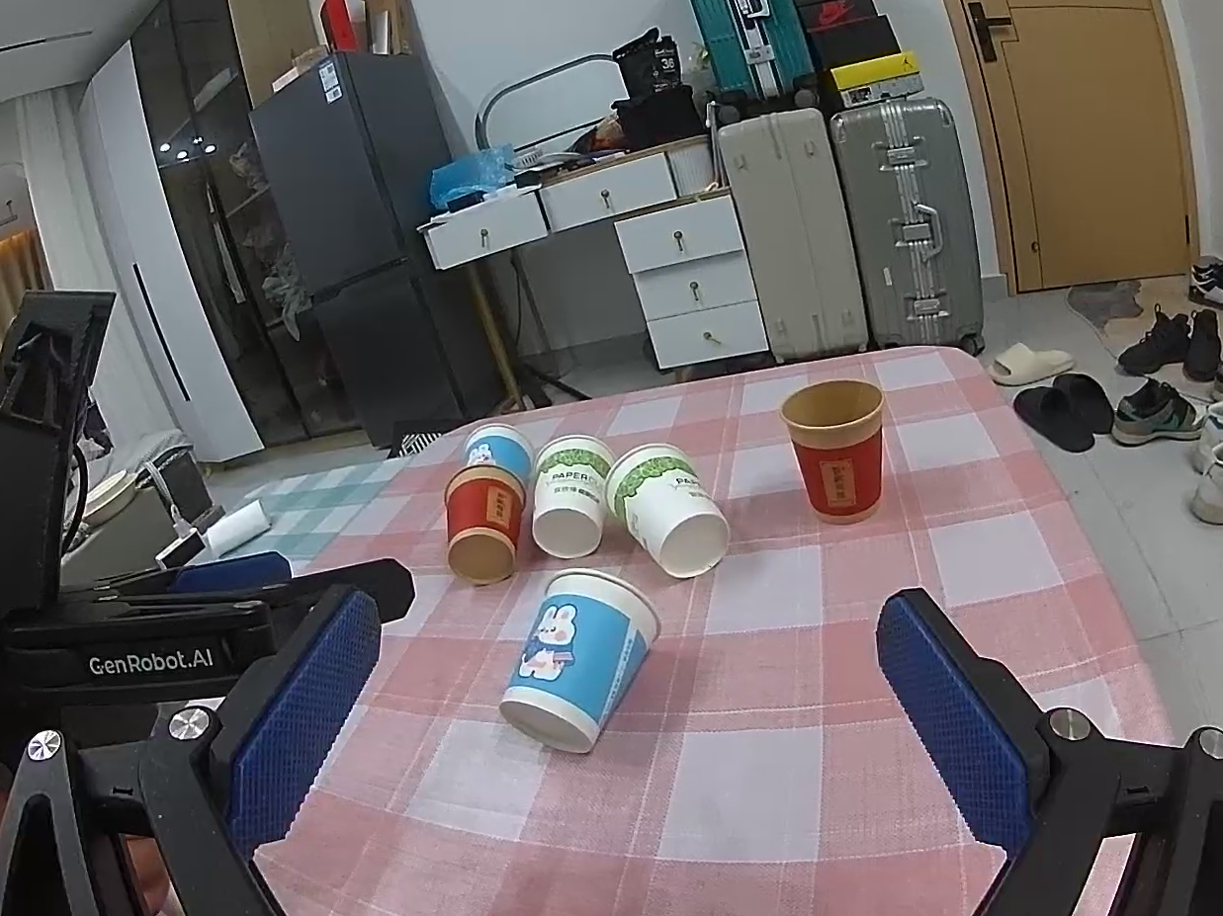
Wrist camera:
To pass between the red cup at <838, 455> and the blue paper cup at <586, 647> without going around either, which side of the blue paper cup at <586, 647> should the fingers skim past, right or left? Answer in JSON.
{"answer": "right"}
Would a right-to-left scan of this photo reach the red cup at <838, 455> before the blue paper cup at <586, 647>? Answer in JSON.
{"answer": "yes"}
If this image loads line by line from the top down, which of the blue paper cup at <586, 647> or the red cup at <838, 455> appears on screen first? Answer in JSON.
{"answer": "the red cup"}
